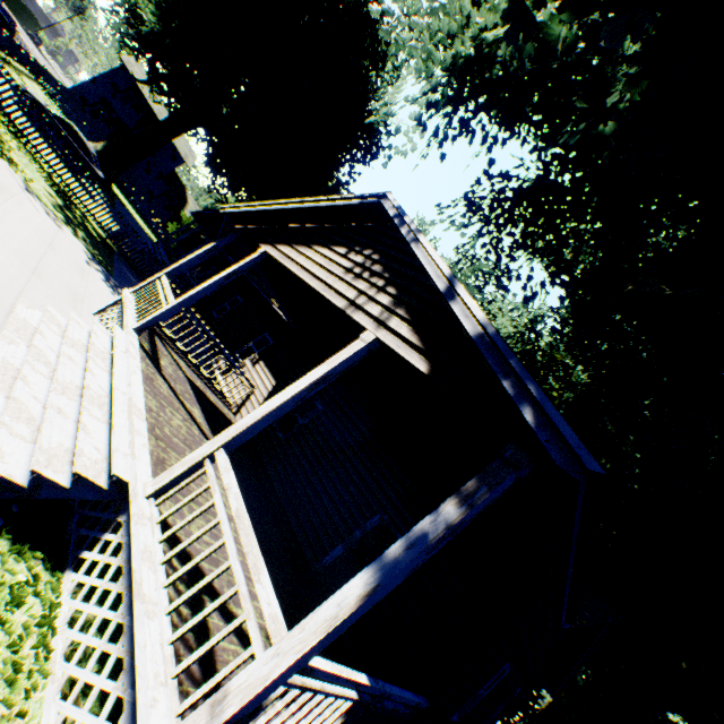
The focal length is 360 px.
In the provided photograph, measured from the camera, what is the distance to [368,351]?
4.96 meters

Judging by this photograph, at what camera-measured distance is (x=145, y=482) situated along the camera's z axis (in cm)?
441

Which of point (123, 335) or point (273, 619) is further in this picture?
point (123, 335)

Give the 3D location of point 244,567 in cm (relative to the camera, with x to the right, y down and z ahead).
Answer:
(-184, 323, 569)

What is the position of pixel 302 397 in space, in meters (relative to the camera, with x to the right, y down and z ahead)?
(-0.78, 0.47, 4.76)

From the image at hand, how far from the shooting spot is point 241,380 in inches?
504

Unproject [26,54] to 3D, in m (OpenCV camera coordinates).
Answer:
(-25.00, -22.89, 26.98)

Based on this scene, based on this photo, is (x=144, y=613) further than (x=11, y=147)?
No

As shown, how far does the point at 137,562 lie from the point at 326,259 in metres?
5.56

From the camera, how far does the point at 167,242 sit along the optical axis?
28.6 meters

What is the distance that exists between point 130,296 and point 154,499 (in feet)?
23.7

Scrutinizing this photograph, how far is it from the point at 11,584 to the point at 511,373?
500 centimetres

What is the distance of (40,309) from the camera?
7230mm

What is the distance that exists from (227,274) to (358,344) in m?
4.97

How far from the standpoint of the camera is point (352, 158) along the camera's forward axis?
1155 inches

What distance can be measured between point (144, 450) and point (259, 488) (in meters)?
4.97

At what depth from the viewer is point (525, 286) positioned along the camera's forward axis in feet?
30.1

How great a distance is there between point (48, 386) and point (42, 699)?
375cm

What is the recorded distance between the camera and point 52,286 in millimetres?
8422

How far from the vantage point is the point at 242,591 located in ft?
10.4

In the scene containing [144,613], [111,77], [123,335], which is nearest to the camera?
[144,613]

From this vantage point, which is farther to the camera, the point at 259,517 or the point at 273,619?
the point at 259,517

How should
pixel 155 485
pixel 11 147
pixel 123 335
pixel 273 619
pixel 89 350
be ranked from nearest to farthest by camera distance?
pixel 273 619
pixel 155 485
pixel 89 350
pixel 123 335
pixel 11 147
